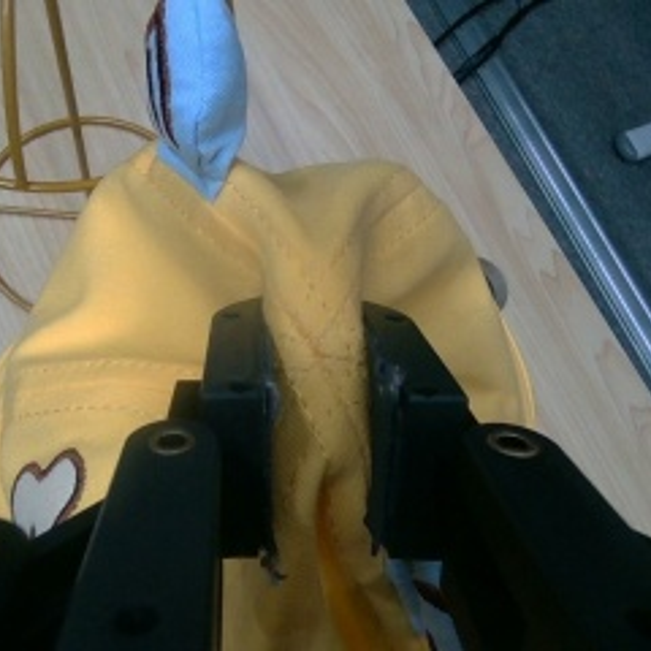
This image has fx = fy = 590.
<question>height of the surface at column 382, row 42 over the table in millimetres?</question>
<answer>0 mm</answer>
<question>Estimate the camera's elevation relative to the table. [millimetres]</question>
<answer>391 mm</answer>
